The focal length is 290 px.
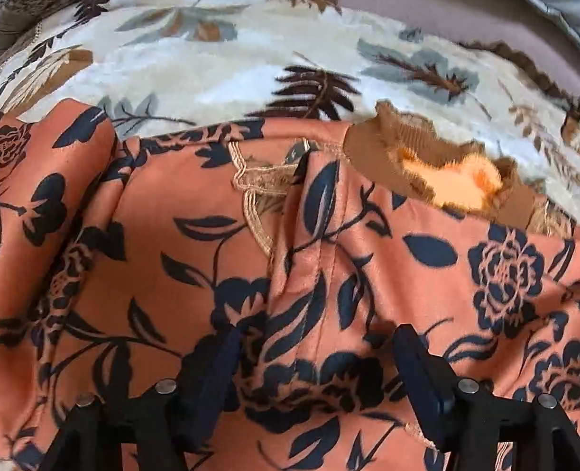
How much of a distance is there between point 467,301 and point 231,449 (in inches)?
5.12

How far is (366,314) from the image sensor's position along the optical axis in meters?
0.12

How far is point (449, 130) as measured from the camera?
20.1cm

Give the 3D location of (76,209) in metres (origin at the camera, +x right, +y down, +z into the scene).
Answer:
(-0.100, -0.014, 0.109)

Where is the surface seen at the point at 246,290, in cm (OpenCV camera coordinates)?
(-1.9, 2.4, 12.6)

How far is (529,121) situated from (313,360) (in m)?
0.38

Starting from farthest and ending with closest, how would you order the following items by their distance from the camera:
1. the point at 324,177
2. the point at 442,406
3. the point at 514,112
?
the point at 514,112
the point at 324,177
the point at 442,406

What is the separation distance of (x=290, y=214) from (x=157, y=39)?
250 millimetres

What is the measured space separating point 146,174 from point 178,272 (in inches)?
2.42

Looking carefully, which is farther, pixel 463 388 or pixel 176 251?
pixel 176 251

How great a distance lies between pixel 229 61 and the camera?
0.21m

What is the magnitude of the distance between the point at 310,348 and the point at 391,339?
36 mm

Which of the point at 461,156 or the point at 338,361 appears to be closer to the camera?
the point at 338,361

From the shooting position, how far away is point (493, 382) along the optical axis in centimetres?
9.9

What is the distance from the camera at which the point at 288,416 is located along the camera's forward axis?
0.338 ft

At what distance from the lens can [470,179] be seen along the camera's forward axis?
16.7 centimetres

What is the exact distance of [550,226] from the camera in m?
0.16

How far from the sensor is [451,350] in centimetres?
11.5

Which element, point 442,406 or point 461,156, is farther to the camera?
point 461,156

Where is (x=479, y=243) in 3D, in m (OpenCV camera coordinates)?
(0.103, 0.003, 0.135)

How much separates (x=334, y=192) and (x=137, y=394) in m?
0.12

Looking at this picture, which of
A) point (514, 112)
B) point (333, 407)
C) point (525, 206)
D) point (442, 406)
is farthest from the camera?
point (514, 112)

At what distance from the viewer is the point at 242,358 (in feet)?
0.37
